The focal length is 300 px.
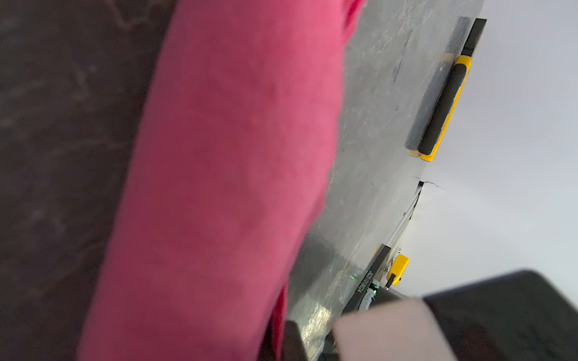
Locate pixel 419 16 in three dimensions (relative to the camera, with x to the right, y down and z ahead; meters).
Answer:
(0.080, -0.095, 0.186)

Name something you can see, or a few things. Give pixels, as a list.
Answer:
- roll (231, 164)

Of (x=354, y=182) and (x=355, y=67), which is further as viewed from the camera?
(x=354, y=182)

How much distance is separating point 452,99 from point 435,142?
53mm

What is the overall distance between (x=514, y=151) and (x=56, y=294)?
24.80 inches

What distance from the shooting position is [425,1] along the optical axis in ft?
0.610

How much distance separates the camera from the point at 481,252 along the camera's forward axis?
61.7 centimetres

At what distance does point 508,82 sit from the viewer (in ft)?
1.602

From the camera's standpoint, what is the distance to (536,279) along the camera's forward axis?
64 mm

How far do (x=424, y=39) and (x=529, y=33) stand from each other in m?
0.370

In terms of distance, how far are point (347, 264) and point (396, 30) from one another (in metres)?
0.179

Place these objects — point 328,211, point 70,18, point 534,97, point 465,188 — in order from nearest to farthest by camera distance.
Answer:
point 70,18 < point 328,211 < point 534,97 < point 465,188

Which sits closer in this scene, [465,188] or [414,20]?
[414,20]

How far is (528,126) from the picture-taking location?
497 mm

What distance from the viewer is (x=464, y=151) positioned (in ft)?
1.828

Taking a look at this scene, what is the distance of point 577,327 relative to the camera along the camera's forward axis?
5.5cm

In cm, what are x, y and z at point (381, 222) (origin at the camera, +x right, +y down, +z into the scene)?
(10.4, 4.4, 34.7)

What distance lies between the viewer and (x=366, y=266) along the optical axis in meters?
0.370
